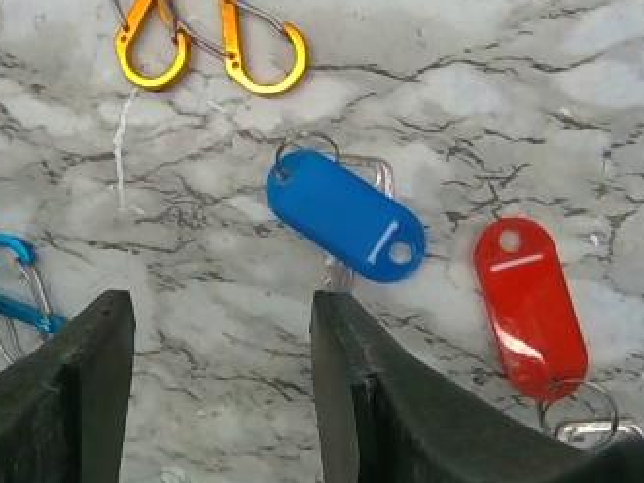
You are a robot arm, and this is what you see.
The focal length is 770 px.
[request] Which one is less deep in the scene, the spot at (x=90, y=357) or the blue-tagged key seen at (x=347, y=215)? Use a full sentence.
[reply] Between the spot at (x=90, y=357) and the blue-tagged key seen at (x=347, y=215), the one more in the foreground is the spot at (x=90, y=357).
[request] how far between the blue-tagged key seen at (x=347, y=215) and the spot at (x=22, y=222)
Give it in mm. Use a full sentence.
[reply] The distance of the blue-tagged key seen at (x=347, y=215) from the spot at (x=22, y=222) is about 103 millimetres.
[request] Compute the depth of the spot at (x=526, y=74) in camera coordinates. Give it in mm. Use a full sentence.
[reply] The spot at (x=526, y=74) appears at a camera distance of 213 millimetres.
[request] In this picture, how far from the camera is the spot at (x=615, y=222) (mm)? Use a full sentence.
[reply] The spot at (x=615, y=222) sits 209 millimetres from the camera.
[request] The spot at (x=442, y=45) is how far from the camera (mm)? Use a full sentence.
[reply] The depth of the spot at (x=442, y=45) is 216 millimetres.
